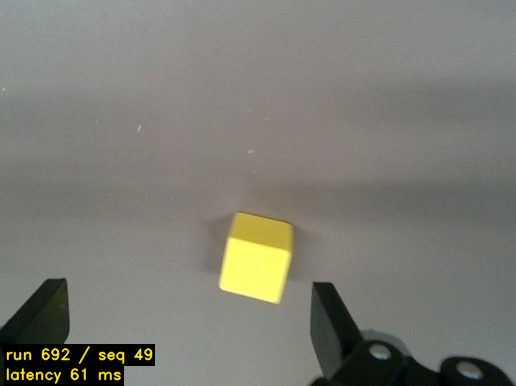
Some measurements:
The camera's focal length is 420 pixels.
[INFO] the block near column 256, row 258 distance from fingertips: 162 millimeters
